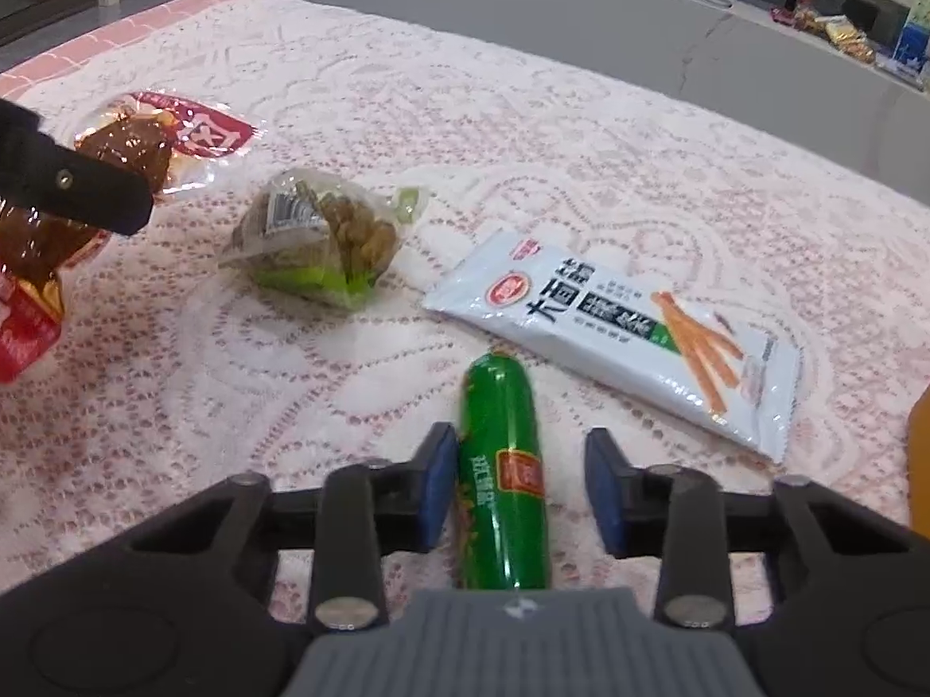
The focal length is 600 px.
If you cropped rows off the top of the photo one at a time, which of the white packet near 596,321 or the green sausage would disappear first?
the white packet
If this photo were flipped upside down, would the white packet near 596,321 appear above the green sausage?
no
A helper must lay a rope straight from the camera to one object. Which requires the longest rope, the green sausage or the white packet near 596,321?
the white packet
